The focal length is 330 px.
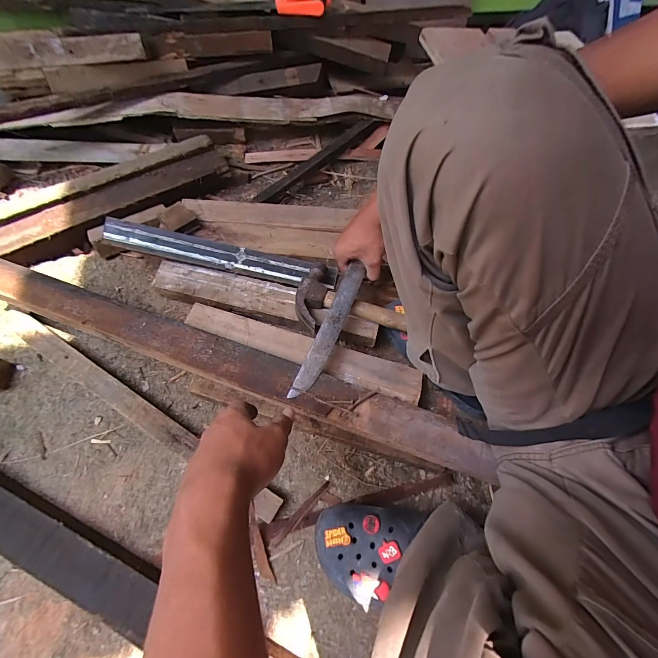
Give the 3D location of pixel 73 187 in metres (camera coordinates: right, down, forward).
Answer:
(-0.480, -0.267, 0.615)

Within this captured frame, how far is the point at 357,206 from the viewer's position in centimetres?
72.4

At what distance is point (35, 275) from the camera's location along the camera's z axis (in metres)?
0.491

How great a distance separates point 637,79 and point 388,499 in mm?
523

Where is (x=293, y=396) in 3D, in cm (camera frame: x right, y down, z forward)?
(-4.9, 9.4, 45.5)

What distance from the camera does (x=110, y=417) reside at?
0.497m

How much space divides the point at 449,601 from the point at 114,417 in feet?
1.656

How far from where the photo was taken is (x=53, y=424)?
1.595 ft

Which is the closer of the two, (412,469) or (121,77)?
(412,469)

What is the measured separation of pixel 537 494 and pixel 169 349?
45.5 cm

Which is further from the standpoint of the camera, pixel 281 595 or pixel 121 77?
pixel 121 77

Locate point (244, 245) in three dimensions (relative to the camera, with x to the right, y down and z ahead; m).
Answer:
(-0.157, -0.156, 0.607)

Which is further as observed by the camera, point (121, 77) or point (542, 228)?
point (121, 77)

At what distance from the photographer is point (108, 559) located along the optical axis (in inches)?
15.40

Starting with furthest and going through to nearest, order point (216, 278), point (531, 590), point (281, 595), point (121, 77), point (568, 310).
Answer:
point (121, 77) → point (216, 278) → point (281, 595) → point (568, 310) → point (531, 590)

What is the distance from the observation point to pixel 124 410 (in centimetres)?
47.8

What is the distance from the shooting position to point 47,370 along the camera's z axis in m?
0.520

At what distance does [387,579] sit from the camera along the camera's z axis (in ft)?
1.272

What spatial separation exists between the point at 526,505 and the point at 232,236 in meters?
0.579

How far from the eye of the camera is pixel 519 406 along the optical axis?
0.988 feet

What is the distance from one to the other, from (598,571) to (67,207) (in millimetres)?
839

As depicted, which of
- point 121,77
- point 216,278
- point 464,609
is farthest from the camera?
point 121,77

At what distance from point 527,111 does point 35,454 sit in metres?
0.662
